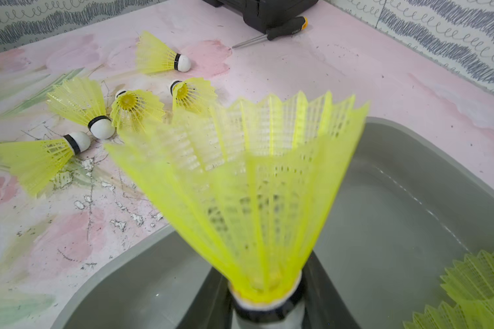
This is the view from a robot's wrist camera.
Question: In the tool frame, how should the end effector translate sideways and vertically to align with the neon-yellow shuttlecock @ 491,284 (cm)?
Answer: It's 19.3 centimetres right and 10.2 centimetres down.

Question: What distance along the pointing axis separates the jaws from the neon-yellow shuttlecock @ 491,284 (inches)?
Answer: 2.1 inches from the fingertips.

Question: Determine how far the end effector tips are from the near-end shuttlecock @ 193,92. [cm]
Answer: The gap is 28.0 centimetres.

